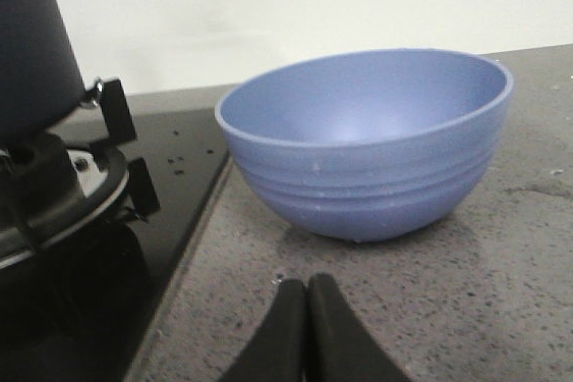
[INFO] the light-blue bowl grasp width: 0.120 m
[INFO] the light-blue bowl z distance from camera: 0.194 m
